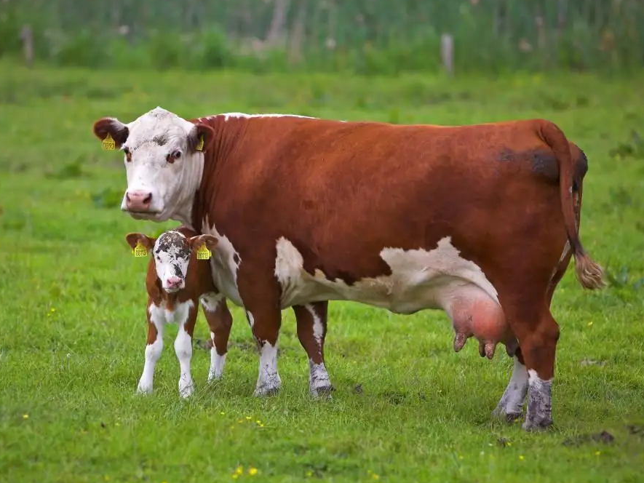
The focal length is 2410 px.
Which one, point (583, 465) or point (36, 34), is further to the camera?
point (36, 34)

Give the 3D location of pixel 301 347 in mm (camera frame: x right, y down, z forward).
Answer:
(-179, 931, 21231)

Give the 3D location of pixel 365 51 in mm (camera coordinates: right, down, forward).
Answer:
(925, -4033, 51171)

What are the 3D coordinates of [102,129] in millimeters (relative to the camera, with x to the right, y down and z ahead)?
(-1619, -823, 17780)

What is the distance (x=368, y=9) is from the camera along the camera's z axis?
53.0 metres

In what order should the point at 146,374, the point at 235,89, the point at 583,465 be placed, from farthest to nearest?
1. the point at 235,89
2. the point at 146,374
3. the point at 583,465

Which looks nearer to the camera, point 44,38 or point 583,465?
point 583,465

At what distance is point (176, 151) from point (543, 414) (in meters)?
3.57

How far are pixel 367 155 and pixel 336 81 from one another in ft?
100

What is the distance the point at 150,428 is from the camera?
1471cm

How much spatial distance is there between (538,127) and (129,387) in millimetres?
3809

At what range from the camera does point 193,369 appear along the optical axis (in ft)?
62.8

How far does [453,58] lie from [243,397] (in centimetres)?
3275

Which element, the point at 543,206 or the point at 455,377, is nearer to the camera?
the point at 543,206

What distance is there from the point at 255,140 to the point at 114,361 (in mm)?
2305

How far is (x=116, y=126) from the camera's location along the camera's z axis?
1765 centimetres

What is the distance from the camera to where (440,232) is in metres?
15.7

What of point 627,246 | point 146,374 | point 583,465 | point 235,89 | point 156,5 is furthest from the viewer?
point 156,5

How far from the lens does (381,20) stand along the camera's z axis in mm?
52424

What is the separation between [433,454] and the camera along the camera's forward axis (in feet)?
47.0

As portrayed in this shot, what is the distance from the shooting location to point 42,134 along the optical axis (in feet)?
129

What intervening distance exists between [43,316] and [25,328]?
3.24ft

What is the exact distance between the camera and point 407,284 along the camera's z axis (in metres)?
16.3
